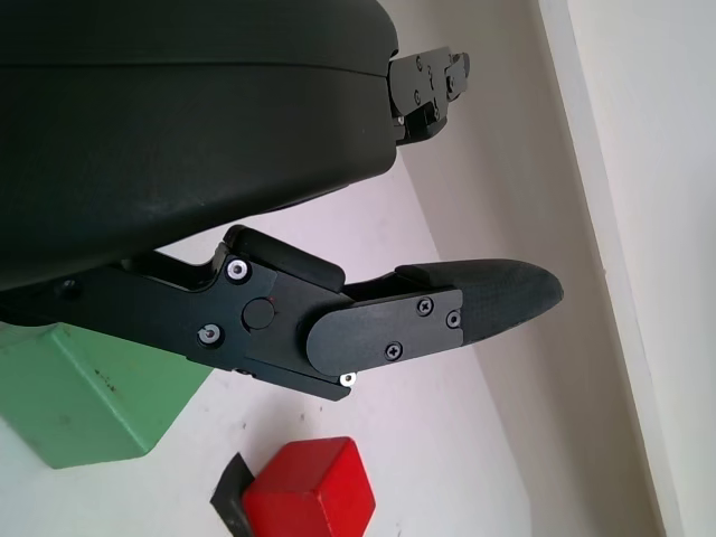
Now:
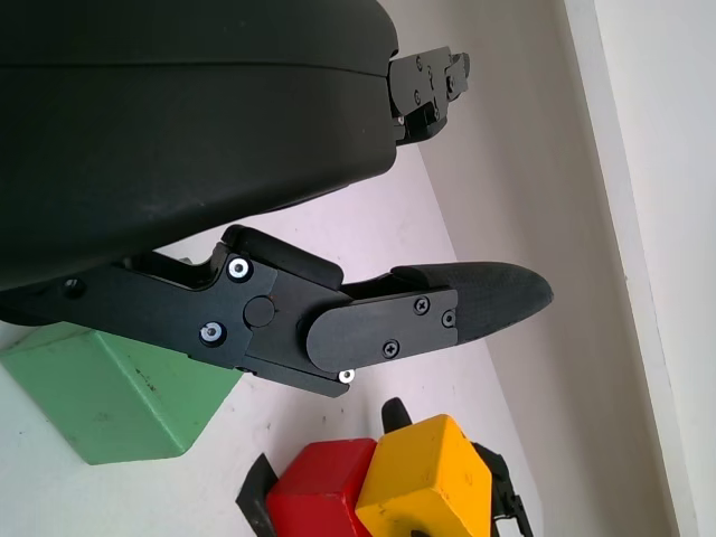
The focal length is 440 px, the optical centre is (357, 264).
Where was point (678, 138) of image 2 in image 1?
[651, 132]
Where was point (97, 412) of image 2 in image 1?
[58, 415]
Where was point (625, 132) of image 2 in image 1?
[601, 127]
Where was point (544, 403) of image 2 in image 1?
[528, 396]
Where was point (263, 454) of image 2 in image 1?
[239, 454]
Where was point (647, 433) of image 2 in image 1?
[628, 423]
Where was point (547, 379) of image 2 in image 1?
[531, 373]
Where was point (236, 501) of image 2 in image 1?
[211, 502]
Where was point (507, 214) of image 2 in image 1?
[487, 210]
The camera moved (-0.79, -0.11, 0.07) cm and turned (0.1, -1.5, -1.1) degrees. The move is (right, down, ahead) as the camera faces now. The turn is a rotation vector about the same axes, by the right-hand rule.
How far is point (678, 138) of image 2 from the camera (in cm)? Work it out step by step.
Same point in image 1: (651, 132)
Lens distortion: small
Without the rotation = (651, 132) rotated by (-0.1, 1.5, 1.1) degrees = (670, 136)
Shift in x = 670 - 678 = -8 px, too small to triangulate
Depth by eye ~ 49.2 cm
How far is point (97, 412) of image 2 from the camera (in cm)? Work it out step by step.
Same point in image 1: (58, 415)
Lens distortion: small
Without the rotation = (58, 415) rotated by (-0.1, 1.5, 1.1) degrees = (72, 408)
Shift in x = 72 - 97 = -25 px
Pixels from centre = 72 - 357 = -285 px
Depth = (focal length * move right - pixels from centre * move ahead) / shift = (440 * (-0.79) - (-285) * 0.07) / (-25) = (-347.6 - (-19.95)) / (-25) = -327.65 / (-25) = 13.1 cm
